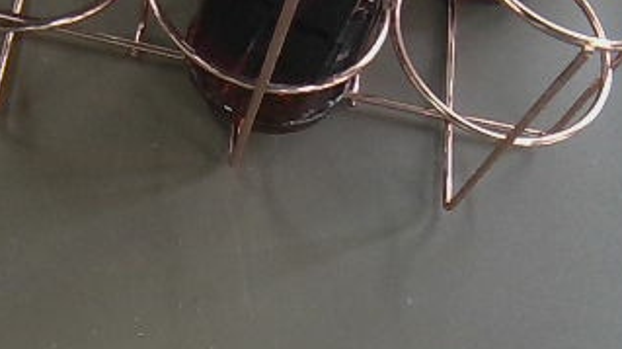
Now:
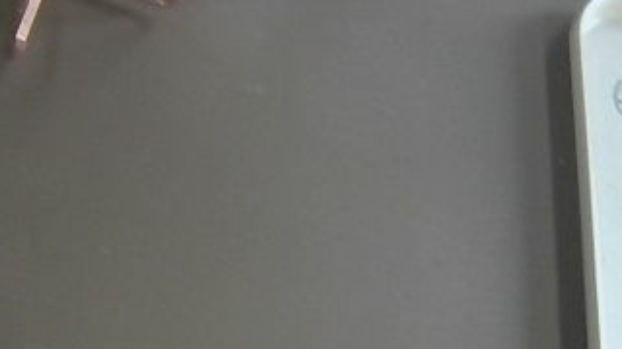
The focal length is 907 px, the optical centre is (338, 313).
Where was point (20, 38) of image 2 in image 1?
[449, 191]
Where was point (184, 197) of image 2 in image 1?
[594, 303]
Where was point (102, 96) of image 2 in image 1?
[514, 226]
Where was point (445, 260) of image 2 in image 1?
out of view
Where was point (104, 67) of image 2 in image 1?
[509, 200]
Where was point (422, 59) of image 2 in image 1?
out of view
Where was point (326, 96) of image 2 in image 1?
out of view
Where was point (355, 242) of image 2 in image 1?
out of view
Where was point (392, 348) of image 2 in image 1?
out of view
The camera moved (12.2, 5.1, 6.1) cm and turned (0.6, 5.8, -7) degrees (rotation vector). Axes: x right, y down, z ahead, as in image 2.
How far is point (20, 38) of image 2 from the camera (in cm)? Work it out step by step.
In image 1: (449, 191)
Lens distortion: small
Corrected for the turn = (449, 191) rotated by (-0.6, -5.8, 7) degrees = (370, 210)
Parallax in x = 370 - 20 = 350 px
Pixels from centre = 370 - 338 = 32 px
Depth = (focal length × move right - pixels from centre × move ahead) / parallax = (907 × 12.2 - 32 × 6.1) / 350 = (11065.4 - 195.2) / 350 = 10870.2 / 350 = 31.1 cm
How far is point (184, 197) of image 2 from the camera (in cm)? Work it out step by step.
In image 1: (594, 303)
Lens distortion: small
Corrected for the turn = (594, 303) rotated by (-0.6, -5.8, 7) degrees = (496, 338)
Parallax in x = 496 - 184 = 312 px
Pixels from centre = 496 - 338 = 158 px
Depth = (focal length × move right - pixels from centre × move ahead) / parallax = (907 × 12.2 - 158 × 6.1) / 312 = (11065.4 - 963.8) / 312 = 10101.6 / 312 = 32.4 cm
